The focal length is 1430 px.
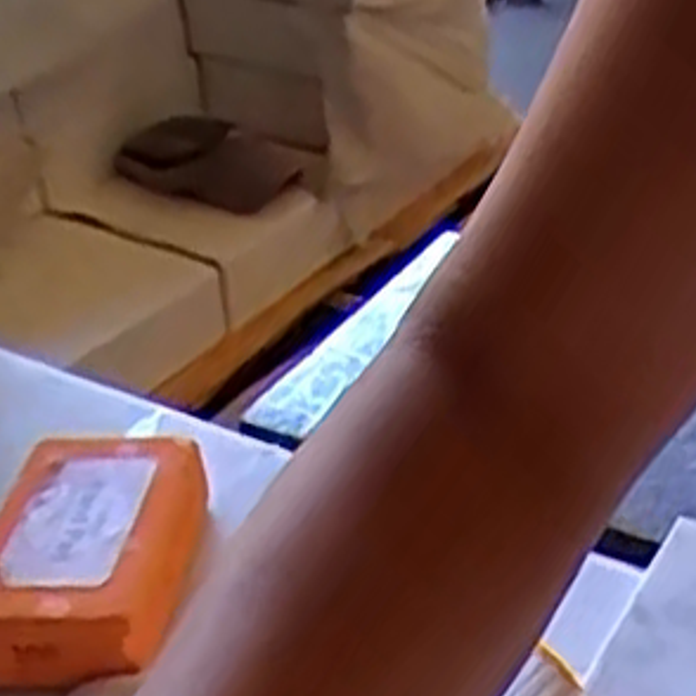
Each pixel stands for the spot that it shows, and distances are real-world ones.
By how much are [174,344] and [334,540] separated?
1374 mm

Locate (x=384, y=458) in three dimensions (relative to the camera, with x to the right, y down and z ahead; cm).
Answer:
(0.8, 2.3, 30.5)

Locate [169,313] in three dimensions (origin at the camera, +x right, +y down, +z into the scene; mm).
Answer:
(-202, -39, 1647)

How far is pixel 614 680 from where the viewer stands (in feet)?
1.34

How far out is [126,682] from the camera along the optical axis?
0.43 m

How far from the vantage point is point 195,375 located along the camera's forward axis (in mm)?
1668

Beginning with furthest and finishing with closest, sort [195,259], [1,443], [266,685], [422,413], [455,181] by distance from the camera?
1. [455,181]
2. [195,259]
3. [1,443]
4. [422,413]
5. [266,685]

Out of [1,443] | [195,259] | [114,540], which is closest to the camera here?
[114,540]

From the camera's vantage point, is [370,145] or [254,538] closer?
[254,538]

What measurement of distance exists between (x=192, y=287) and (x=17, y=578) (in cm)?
122.8

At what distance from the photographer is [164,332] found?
164.3cm

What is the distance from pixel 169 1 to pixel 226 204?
0.28 m

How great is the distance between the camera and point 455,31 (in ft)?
6.15

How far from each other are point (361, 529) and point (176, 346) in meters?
1.38

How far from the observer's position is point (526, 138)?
12.46 inches

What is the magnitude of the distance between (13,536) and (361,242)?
1.37m

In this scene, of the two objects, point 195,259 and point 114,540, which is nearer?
point 114,540

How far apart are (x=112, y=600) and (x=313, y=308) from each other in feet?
4.37

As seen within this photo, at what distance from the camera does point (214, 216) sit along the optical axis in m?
1.71

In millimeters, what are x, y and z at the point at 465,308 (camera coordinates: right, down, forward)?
(26, -9, 315)

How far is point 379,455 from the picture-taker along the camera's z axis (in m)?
0.31

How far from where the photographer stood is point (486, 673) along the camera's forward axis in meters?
0.31

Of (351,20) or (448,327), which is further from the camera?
(351,20)
